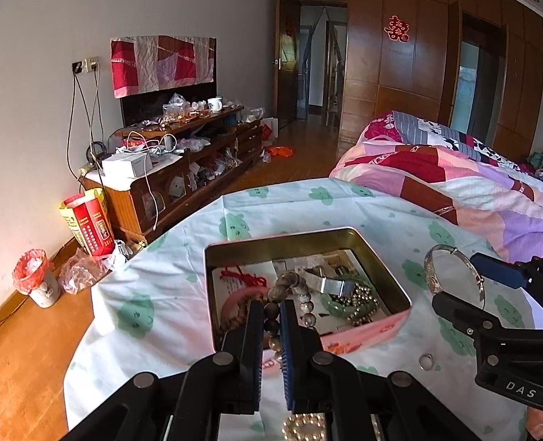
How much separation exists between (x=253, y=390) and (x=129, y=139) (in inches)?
59.96

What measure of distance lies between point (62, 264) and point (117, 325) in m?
1.318

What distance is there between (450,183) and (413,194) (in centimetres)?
24.4

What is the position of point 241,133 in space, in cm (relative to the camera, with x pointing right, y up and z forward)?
(-22.3, 66.4, 185.9)

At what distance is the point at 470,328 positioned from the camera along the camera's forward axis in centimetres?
11.1

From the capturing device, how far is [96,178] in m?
1.088

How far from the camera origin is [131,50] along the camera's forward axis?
1005 millimetres

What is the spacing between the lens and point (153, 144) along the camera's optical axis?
123.7 cm

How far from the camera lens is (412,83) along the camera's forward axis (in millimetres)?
2311

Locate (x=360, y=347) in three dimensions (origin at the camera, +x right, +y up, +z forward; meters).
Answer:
(0.089, -0.123, 0.221)

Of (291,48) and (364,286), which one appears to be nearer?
(364,286)

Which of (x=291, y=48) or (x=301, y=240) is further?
(x=291, y=48)

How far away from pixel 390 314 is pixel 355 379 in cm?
23.5

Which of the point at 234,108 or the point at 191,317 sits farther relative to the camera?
the point at 234,108

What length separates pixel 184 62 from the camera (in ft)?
4.605

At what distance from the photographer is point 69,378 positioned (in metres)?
0.162

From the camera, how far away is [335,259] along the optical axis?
0.339 metres
